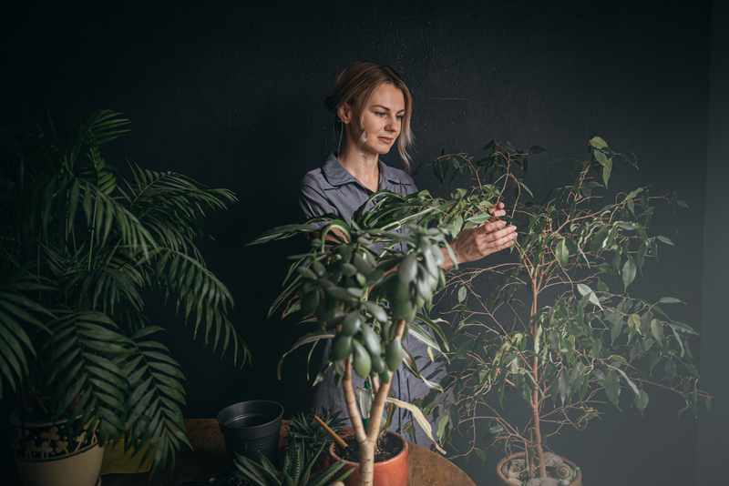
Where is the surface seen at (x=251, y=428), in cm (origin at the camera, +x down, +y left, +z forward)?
(42, 25, 94)

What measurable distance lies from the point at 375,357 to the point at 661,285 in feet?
5.44

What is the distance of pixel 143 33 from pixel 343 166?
1.05 m

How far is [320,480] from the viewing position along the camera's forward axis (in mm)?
792

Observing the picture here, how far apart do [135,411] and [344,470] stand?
0.41 m

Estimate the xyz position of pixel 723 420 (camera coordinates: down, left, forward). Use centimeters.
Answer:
(66, -133, 155)

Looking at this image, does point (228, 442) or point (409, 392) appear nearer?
point (228, 442)

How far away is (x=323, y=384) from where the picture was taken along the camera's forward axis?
1440 millimetres

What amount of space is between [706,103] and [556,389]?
1.34 m

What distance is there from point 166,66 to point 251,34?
1.26 ft

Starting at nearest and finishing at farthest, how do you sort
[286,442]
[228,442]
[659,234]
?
[228,442], [286,442], [659,234]

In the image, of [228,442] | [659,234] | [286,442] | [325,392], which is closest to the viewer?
[228,442]

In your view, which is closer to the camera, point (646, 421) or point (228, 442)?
point (228, 442)

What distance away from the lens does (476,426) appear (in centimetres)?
186

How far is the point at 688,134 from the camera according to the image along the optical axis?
165cm

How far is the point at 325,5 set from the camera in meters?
1.71

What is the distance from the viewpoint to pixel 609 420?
1789 mm

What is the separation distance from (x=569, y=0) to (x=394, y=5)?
2.31 feet

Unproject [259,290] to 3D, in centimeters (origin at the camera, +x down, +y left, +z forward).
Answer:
(21, 46, 183)

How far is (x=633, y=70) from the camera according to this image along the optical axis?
167cm

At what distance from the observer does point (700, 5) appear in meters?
1.60

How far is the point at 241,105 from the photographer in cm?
176
